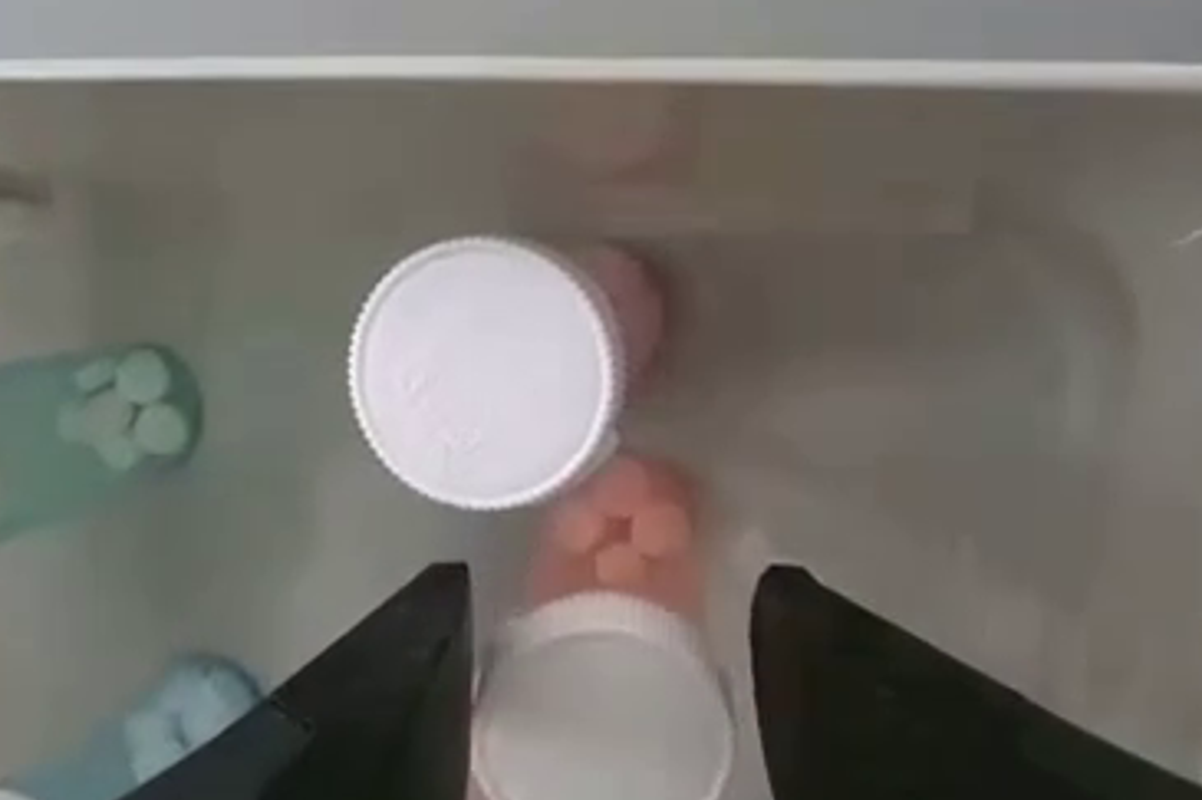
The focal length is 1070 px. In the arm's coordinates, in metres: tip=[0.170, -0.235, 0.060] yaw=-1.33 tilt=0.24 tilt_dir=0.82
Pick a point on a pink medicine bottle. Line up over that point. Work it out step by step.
Pink medicine bottle: at (594, 716)
Spot straight below the gripper: (615, 610)
Gap right in the image ≈ -0.002 m
Gap up in the image ≈ -0.008 m
Image right, in the arm's axes = (cos(yaw), sin(yaw)) = (cos(-1.33), sin(-1.33)) = (0.238, -0.971)
Image up, in the arm's axes = (-sin(yaw), cos(yaw)) = (0.971, 0.238)
Move = gap right · image right + gap up · image up = -0.002 · (0.238, -0.971) + (-0.008) · (0.971, 0.238) = (-0.008, 0.000) m
New position = tip + move = (0.170, -0.235) + (-0.008, 0.000) = (0.162, -0.235) m
Distance to move = √((-0.008)² + 0.000²) = 0.008 m
Lined up before moving (within 0.02 m)? 0.008 < 0.02, so yes
